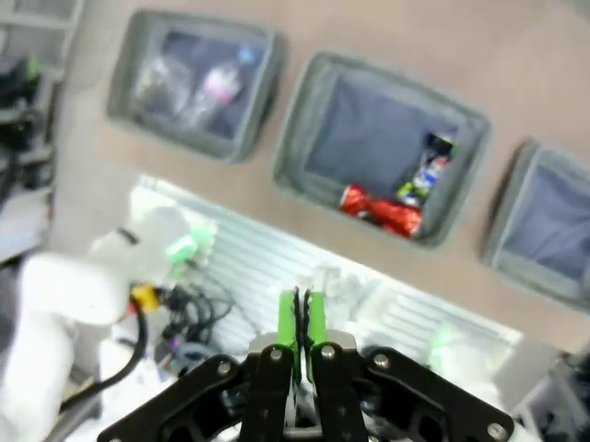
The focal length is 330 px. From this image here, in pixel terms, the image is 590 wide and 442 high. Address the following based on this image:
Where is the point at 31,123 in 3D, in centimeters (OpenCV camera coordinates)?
(-170.0, -67.7, 163.9)

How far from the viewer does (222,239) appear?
801 millimetres

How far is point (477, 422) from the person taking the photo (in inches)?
2.71

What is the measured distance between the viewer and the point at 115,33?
59.35 inches

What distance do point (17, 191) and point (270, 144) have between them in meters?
2.261

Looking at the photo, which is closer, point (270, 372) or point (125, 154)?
point (270, 372)

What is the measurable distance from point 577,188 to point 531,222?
11.5cm

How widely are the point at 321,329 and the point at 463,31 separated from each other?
1.747 feet

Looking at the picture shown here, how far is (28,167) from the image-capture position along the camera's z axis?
1809mm

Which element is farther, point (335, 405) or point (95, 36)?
point (95, 36)

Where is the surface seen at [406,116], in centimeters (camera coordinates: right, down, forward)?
(17.7, -17.5, 49.0)

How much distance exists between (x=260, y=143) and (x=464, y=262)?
412mm

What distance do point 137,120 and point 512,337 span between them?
99.7 cm

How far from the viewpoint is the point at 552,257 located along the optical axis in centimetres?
48.5

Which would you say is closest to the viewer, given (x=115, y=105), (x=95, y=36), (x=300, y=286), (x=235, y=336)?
(x=115, y=105)

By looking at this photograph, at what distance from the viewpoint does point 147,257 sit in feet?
2.192

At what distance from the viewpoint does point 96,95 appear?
5.438 ft

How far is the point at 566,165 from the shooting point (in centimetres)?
40.0

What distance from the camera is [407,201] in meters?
0.490

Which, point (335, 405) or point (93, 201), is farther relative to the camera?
point (93, 201)

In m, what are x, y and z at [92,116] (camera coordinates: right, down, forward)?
(-1.208, -0.671, 1.703)

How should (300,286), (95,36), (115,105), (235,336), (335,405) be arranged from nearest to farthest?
(335,405) → (115,105) → (300,286) → (235,336) → (95,36)

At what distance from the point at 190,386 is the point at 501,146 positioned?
21.97 inches
